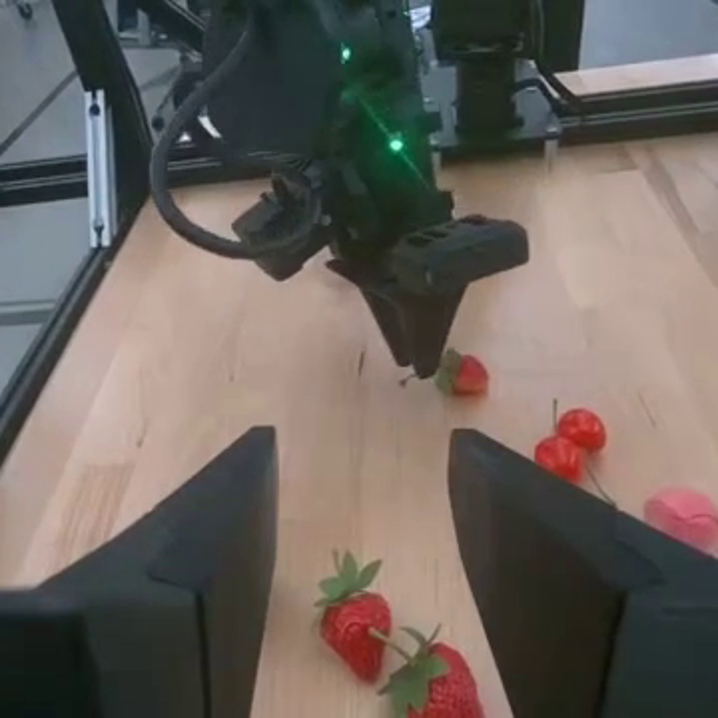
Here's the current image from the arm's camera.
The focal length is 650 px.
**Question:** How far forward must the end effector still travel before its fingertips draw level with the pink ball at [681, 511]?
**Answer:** Looks like 158 millimetres.

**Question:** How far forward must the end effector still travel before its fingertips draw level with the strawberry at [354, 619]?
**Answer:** Looks like 127 millimetres.

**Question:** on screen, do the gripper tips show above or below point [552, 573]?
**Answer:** The gripper tips appear above point [552, 573] in the picture.

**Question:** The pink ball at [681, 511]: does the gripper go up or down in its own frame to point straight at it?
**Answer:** It's down in the gripper's frame.

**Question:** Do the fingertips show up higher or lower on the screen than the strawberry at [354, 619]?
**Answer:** The fingertips are higher in the frame.

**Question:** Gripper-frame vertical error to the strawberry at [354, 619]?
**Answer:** You'd move 149 millimetres down.

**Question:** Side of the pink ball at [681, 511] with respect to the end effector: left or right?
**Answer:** Right, judging by the image.

